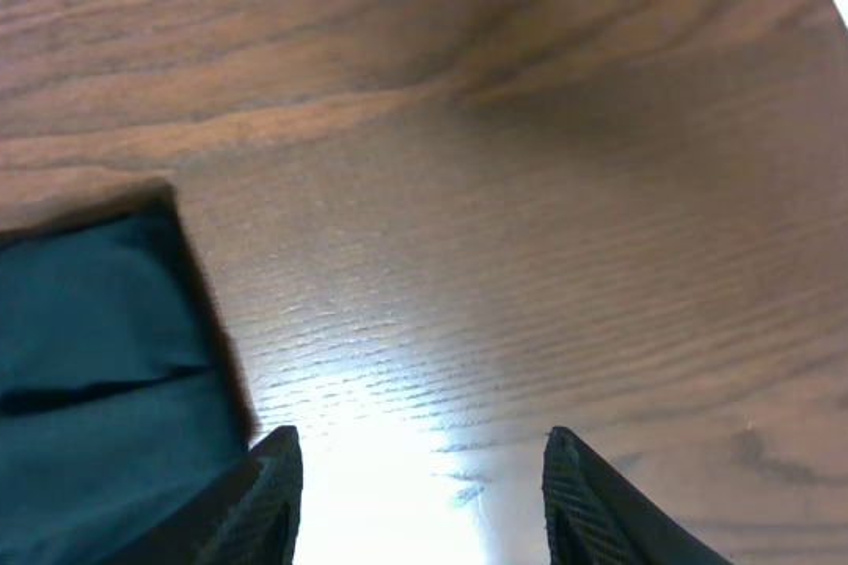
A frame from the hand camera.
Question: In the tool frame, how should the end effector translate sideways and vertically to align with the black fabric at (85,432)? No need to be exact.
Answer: Move the gripper 16 cm left and 9 cm down.

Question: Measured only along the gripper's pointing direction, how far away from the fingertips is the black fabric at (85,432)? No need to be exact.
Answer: 12 cm or so.

